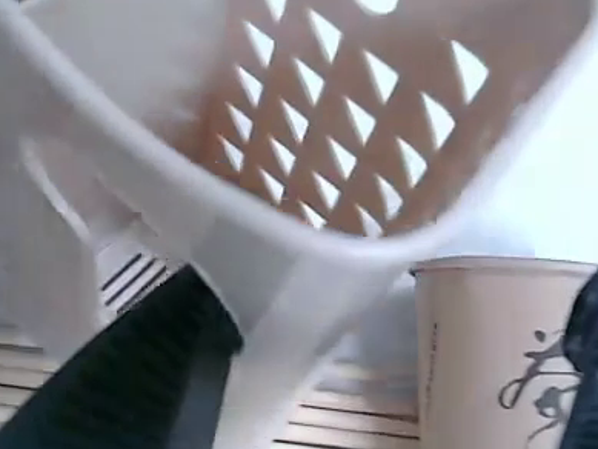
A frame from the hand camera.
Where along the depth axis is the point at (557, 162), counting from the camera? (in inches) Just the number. 11
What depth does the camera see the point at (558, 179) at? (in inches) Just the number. 11
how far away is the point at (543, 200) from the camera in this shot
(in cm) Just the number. 27
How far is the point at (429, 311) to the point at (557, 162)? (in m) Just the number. 0.11
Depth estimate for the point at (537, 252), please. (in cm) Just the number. 26
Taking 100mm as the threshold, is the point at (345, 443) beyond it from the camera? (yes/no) Yes
